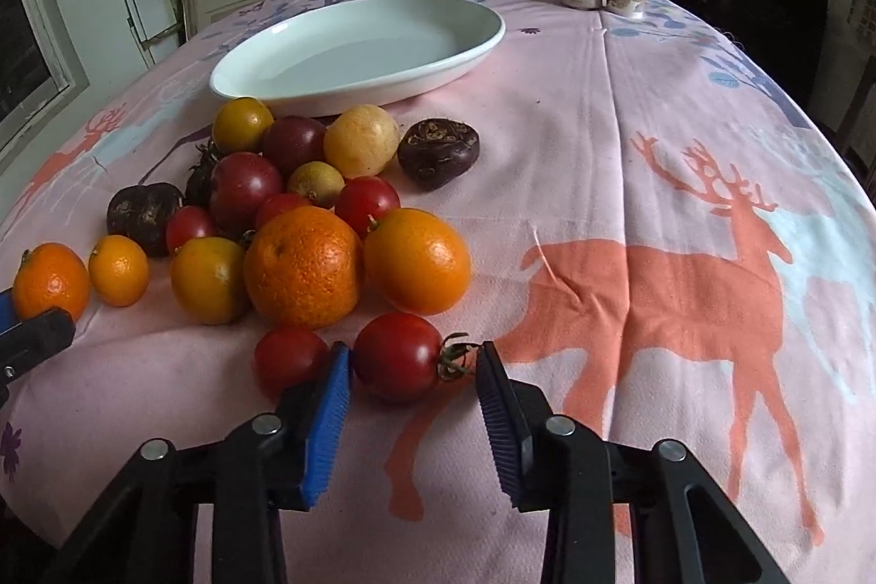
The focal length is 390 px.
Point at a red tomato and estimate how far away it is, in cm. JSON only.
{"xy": [397, 356], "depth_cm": 11.2}
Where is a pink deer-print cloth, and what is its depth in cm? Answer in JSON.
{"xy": [664, 266], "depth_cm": 14.6}
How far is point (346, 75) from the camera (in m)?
0.293
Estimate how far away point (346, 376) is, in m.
0.114
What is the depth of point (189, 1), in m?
1.112
